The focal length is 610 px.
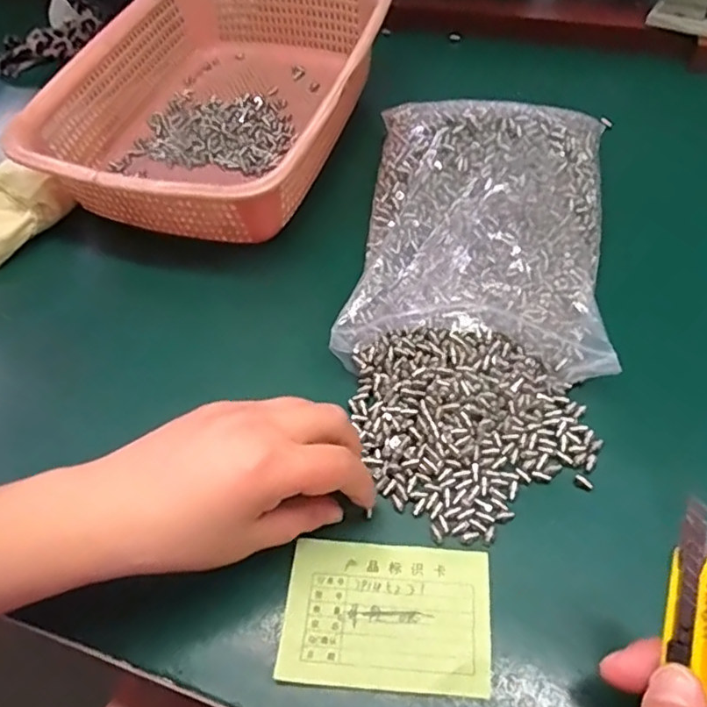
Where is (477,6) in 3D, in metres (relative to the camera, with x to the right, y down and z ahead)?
(0.125, -0.348, 0.615)

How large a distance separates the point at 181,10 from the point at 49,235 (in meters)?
0.258

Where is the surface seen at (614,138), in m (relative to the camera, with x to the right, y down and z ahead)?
(0.293, -0.241, 0.681)

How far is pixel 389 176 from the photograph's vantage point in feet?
1.438

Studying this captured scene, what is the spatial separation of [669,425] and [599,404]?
85 millimetres

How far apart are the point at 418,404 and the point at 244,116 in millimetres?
340

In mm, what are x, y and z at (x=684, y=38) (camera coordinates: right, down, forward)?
(303, -288, 554)

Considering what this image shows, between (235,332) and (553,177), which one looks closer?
(553,177)

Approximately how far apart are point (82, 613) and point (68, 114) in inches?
14.64

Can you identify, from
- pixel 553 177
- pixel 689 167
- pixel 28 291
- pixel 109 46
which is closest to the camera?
pixel 553 177

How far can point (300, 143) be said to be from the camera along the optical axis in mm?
409

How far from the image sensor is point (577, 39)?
24.05 inches

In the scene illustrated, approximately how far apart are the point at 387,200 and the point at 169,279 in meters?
0.186

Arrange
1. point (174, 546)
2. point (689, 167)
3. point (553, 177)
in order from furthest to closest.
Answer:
point (689, 167) → point (553, 177) → point (174, 546)

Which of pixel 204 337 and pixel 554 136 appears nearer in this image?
pixel 554 136

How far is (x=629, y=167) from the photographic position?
0.690m

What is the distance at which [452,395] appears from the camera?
0.347 m

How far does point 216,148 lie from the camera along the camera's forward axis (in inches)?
20.68

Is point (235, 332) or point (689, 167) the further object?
point (689, 167)

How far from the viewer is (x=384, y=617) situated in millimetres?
290

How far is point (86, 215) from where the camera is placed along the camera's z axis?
485 millimetres

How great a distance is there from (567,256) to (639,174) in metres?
0.371

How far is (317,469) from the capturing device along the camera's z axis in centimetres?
26.9
